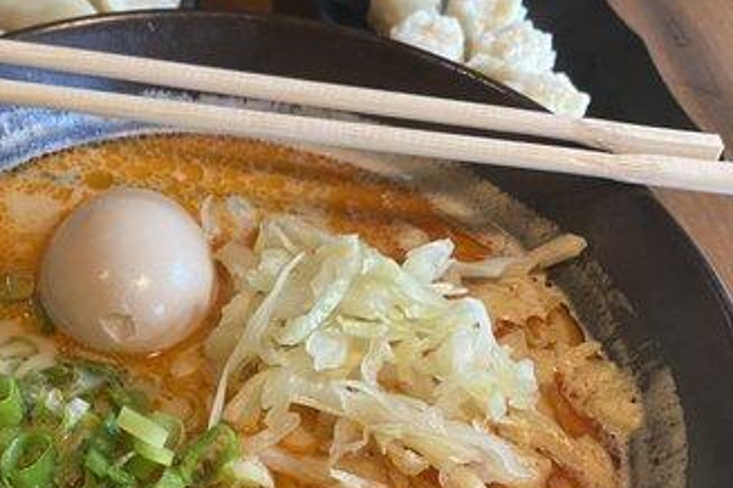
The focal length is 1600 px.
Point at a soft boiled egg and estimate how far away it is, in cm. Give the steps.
Position in the image: (128, 274)
Edges: (41, 285), (211, 263)
Size in pixels = √((211 − 41)² + (285 − 263)²) = 171 px
Actual size ≈ 4.0 cm
Distance from the camera = focal length × actual size ÷ size in pixels = 1600 × 4.0 ÷ 171 = 37.4 cm
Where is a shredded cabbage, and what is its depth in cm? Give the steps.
Position in the image: (379, 363)
Edges: (223, 260), (545, 466)
Size in pixels = √((545 − 223)² + (466 − 260)²) = 382 px
Actual size ≈ 8.6 cm
Distance from the camera = focal length × actual size ÷ size in pixels = 1600 × 8.6 ÷ 382 = 36.0 cm
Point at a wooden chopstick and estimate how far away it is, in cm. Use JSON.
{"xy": [310, 128], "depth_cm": 36.6}
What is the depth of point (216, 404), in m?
0.357
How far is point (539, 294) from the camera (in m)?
0.386
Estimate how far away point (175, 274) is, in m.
0.370
